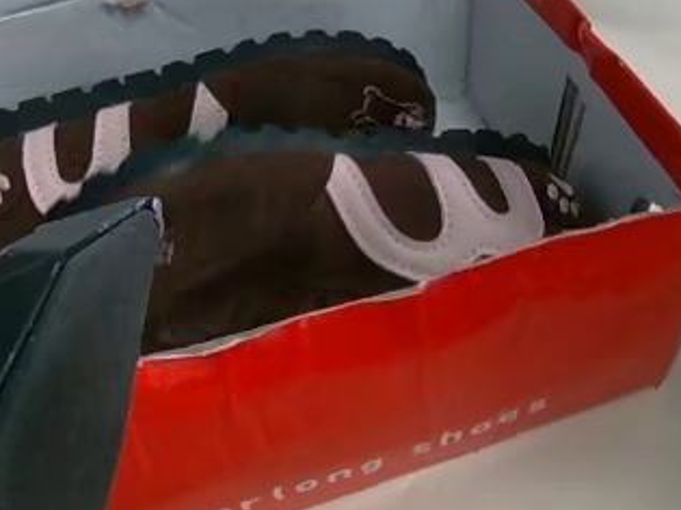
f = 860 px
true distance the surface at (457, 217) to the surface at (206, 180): 63 millimeters
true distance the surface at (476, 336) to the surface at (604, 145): 82 millimeters
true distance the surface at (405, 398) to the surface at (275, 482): 40 millimeters
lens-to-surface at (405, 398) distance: 203 millimeters
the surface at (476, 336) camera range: 192 millimeters
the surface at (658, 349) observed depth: 226 millimeters
